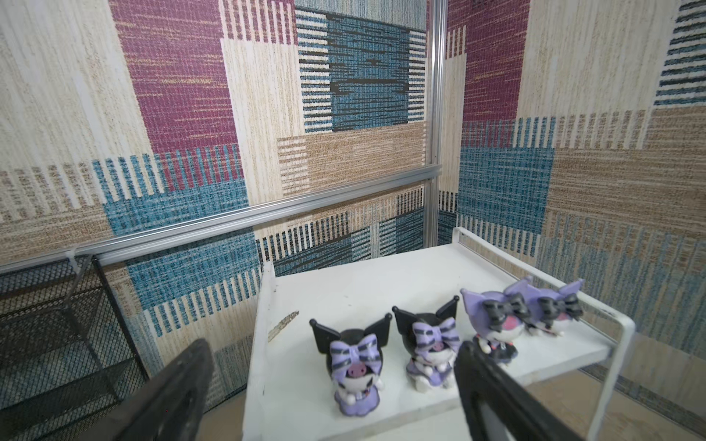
[INFO] the end figurine at pixel (357, 376) camera depth: 15.0 cm
[INFO] the spot at (631, 185) z-depth: 44.9 cm
[INFO] extra depth of the spot at (158, 220) over the spot at (111, 74): 7.5 cm
[INFO] depth at the spot at (334, 186): 60.9 cm
